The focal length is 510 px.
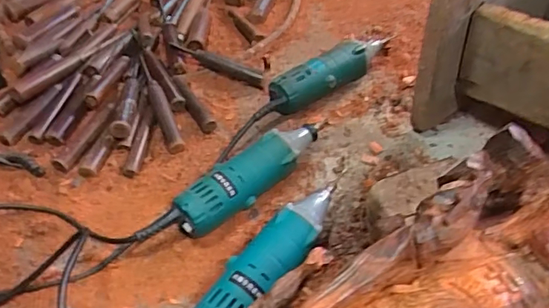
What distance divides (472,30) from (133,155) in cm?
41.3

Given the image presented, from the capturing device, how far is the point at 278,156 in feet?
1.831

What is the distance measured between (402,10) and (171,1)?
1.302ft

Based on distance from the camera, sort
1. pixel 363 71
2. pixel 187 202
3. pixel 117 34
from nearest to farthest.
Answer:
pixel 187 202 < pixel 363 71 < pixel 117 34

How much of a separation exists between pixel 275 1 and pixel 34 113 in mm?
435

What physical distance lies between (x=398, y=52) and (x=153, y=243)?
470 mm

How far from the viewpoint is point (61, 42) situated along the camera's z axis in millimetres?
774

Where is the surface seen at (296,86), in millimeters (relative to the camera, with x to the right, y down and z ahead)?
(28, -85, 643)

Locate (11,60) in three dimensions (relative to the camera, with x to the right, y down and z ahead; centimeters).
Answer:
(-40.0, -14.3, 76.9)

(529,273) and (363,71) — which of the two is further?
(363,71)

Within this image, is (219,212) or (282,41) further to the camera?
(282,41)

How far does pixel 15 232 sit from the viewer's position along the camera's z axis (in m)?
0.555

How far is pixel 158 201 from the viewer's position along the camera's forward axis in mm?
575

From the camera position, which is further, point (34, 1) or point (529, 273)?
point (34, 1)

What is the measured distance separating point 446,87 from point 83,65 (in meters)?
0.486

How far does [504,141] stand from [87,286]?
15.91 inches

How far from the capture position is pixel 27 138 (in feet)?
2.098

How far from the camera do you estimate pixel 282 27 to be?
80.5 cm

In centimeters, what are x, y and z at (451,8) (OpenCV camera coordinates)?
(17.9, -14.7, 51.1)

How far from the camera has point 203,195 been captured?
512 millimetres

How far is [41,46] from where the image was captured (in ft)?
2.444

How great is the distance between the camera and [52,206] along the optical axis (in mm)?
574

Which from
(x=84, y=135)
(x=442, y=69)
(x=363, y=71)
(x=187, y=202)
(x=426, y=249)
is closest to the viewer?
(x=426, y=249)
